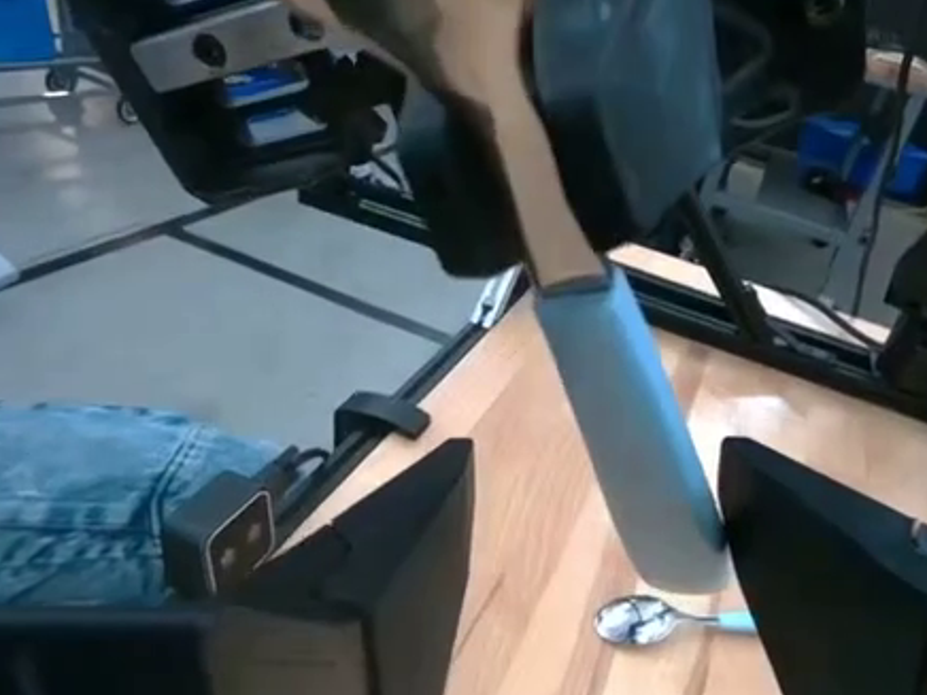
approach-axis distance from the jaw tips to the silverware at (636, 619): 8in
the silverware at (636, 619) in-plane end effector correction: 2in to the right / 8in down
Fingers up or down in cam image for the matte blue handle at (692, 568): down
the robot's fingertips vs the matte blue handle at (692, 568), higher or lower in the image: higher
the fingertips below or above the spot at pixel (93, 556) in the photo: above
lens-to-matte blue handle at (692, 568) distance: 4in
